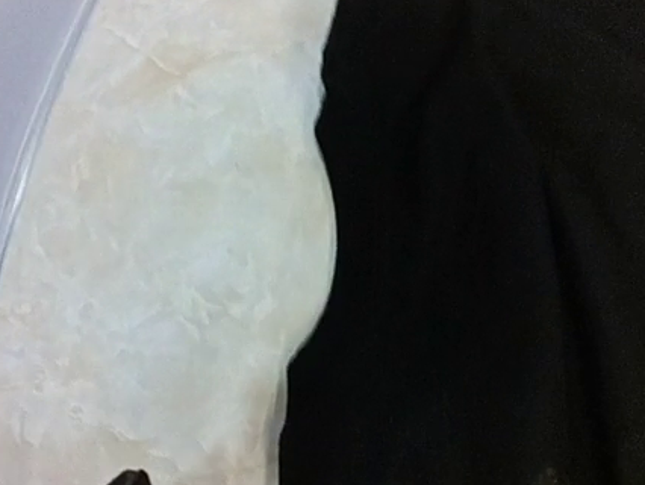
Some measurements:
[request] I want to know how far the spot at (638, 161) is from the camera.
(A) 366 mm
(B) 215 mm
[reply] B
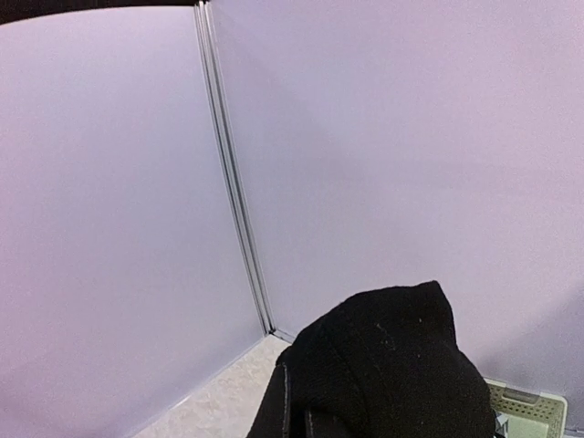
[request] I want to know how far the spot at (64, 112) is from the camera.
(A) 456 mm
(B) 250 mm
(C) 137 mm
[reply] A
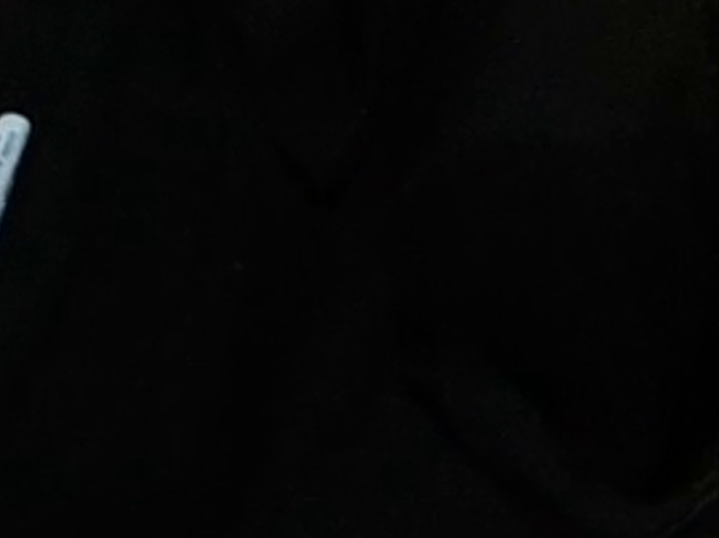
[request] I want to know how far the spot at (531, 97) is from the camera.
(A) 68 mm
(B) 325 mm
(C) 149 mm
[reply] C
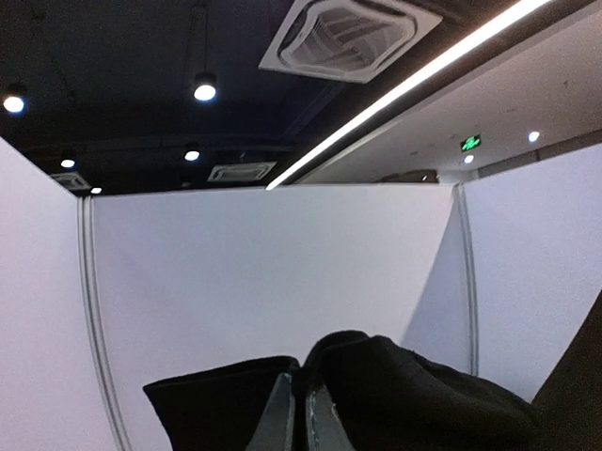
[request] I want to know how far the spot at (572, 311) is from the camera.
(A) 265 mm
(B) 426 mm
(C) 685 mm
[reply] C
